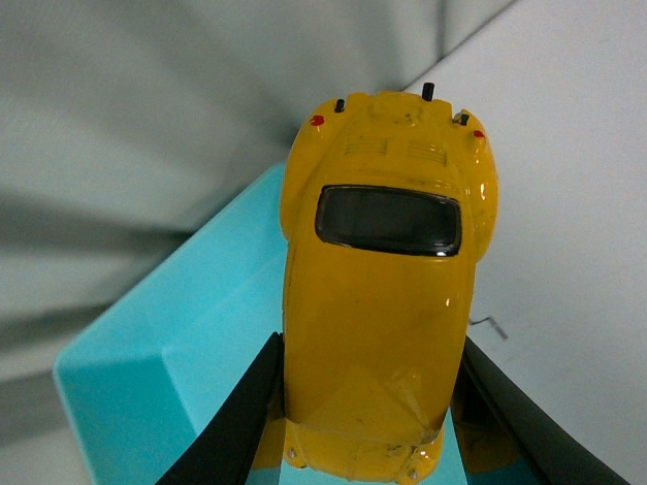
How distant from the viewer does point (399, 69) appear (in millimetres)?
304

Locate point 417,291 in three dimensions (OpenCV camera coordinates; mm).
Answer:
(16, 9, 72)

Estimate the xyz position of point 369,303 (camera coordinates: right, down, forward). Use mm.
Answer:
(8, 11, 73)

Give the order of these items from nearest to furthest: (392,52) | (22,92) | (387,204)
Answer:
(387,204) < (22,92) < (392,52)

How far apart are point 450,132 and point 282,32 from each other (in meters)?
0.146

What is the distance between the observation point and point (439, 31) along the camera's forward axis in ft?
0.961

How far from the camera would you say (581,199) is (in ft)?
0.947

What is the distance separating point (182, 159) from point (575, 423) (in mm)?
304

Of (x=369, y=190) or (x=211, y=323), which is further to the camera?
(x=211, y=323)

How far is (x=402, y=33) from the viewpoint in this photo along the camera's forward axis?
0.876ft

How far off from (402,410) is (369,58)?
242mm

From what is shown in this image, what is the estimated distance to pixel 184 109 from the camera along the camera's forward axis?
0.213 meters

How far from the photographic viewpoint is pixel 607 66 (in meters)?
0.294

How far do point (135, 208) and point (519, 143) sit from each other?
0.271 m

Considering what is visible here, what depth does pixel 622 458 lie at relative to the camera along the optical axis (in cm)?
25.9

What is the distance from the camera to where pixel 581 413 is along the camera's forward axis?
0.271 metres

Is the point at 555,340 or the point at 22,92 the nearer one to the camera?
the point at 22,92

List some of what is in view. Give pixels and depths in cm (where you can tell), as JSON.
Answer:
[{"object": "toy", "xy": [384, 294], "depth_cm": 7.2}, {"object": "bin", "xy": [136, 388]}]
